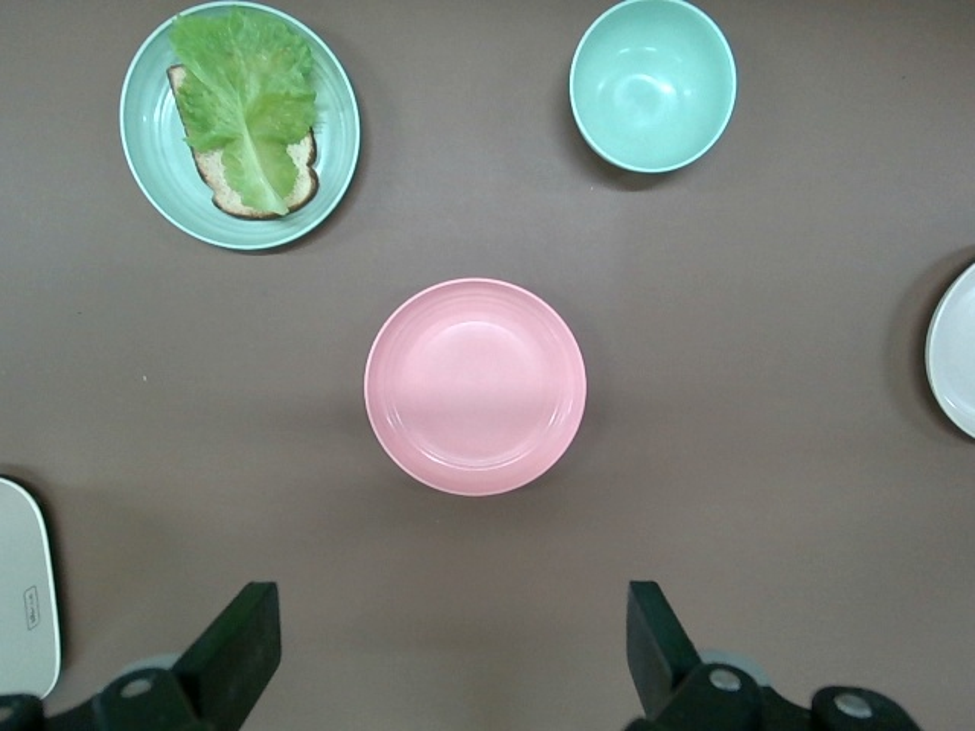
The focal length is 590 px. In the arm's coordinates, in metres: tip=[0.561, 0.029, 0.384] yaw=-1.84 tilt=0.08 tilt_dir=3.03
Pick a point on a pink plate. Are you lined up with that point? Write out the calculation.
Pink plate: at (476, 372)
Going straight down, the gripper lands at: (475, 367)
Offset right in the picture ~ 0.000 m
Offset up in the picture ~ -0.005 m
Picture right, in the arm's axes = (cos(yaw), sin(yaw)) = (cos(-1.84), sin(-1.84)) = (-0.266, -0.964)
Picture up, in the arm's axes = (-sin(yaw), cos(yaw)) = (0.964, -0.266)
Move = offset right * picture right + offset up * picture up = 0.000 * (-0.266, -0.964) + (-0.005) * (0.964, -0.266) = (-0.005, 0.001) m
Goal = tip + move = (0.561, 0.029) + (-0.005, 0.001) = (0.556, 0.030) m
Distance to move = sqrt((-0.005)**2 + 0.001**2) = 0.005 m
Lined up (within 0.02 m)? 0.005 < 0.02, so yes
